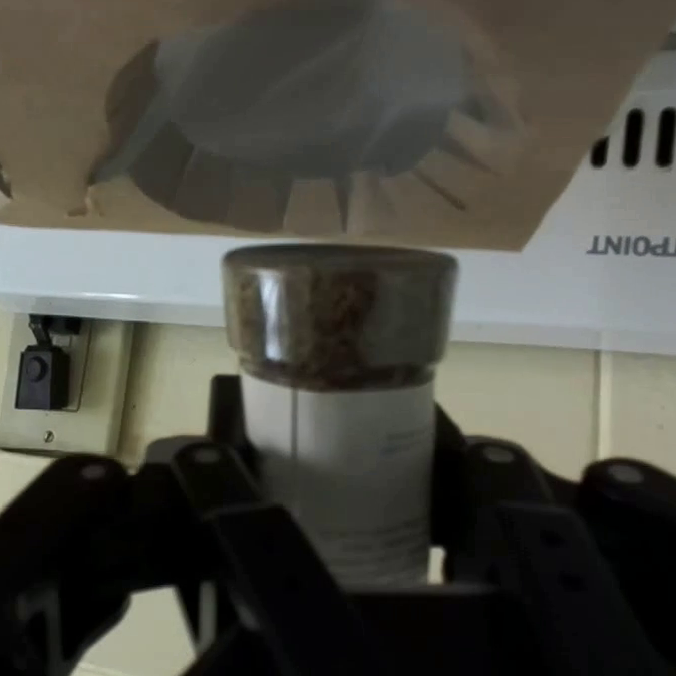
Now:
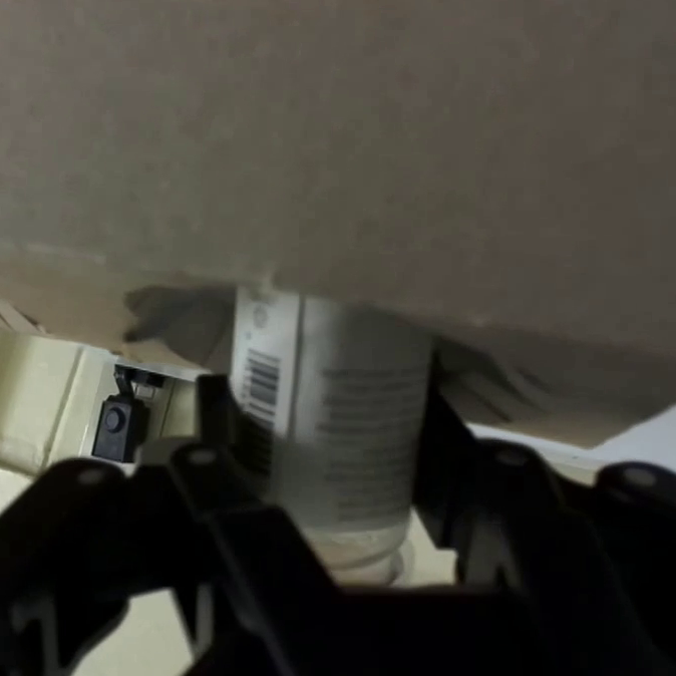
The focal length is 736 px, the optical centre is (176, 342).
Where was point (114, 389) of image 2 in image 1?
[32, 340]
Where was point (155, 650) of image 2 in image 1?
hidden
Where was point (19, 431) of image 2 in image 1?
out of view
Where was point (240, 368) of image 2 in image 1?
moved
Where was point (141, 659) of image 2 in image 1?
hidden
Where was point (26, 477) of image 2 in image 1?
out of view
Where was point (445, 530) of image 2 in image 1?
on the gripper
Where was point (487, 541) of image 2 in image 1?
on the gripper
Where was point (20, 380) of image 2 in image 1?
out of view
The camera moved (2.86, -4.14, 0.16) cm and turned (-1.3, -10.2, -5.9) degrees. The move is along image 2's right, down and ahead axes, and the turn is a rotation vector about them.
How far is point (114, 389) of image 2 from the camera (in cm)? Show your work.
Match in image 1: (32, 340)
Lens distortion: small
With the camera's turn undone = (32, 340) rotated by (1.3, 10.2, 5.9) degrees = (166, 316)
Parallax in y = 316 - 389 = -73 px
Pixels from centre = 316 - 342 = -26 px
Depth = (focal length * move down - pixels from centre * move ahead) / parallax = (736 * (-4.14) - (-26) * 0.16) / (-73) = (-3047.04 - (-4.16)) / (-73) = -3042.88 / (-73) = 41.7 cm
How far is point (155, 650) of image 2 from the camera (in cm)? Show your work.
Match in image 1: hidden, so can't triangulate
Estimated depth ≈ 36.7 cm
